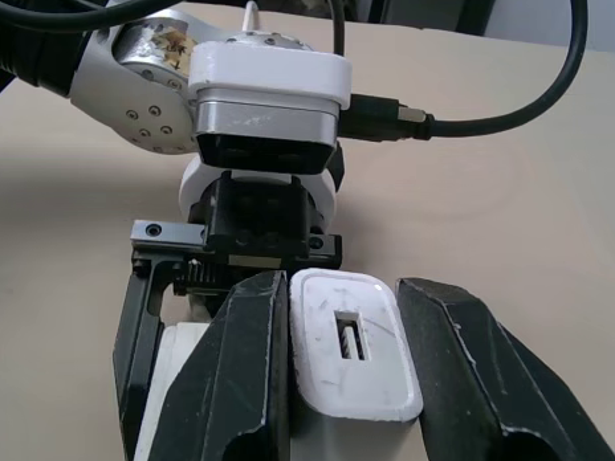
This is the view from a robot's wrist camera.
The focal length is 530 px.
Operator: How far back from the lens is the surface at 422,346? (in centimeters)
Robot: In camera coordinates, the surface at 422,346 has a depth of 9 cm.
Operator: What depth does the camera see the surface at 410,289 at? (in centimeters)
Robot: Looking through the camera, the surface at 410,289 is about 9 cm away.
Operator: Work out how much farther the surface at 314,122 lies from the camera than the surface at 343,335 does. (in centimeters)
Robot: The distance from the camera to the surface at 314,122 exceeds that to the surface at 343,335 by 7 cm.
